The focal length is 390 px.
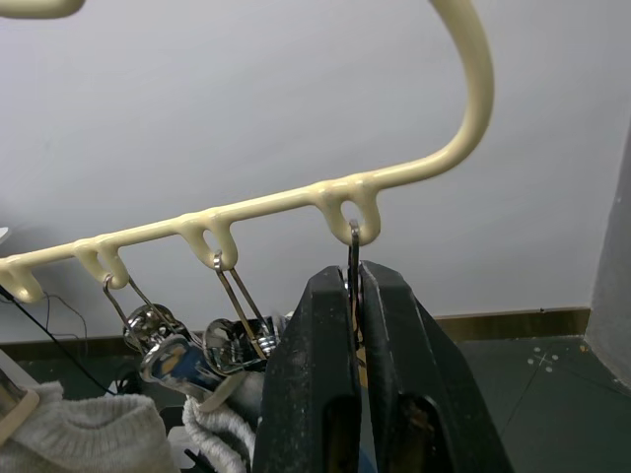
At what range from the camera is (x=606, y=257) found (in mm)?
806

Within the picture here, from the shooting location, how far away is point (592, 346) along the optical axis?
0.95 metres

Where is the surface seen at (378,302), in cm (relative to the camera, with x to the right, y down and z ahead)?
(1.3, 1.4, 7.9)

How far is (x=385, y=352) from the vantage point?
0.07 metres

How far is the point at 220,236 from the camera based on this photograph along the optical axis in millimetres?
130

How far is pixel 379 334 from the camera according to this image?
0.240 ft

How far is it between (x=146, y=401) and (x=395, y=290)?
0.690 feet

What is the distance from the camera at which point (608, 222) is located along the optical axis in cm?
79.6

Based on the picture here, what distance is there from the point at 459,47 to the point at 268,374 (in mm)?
73

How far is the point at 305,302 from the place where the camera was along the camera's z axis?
81 millimetres

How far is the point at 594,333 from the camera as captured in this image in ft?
3.04

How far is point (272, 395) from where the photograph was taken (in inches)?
2.49

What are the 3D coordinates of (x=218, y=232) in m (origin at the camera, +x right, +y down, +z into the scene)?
(-0.032, 0.000, 0.129)

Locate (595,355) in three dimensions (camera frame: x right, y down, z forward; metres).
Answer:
(0.697, 0.305, 0.940)
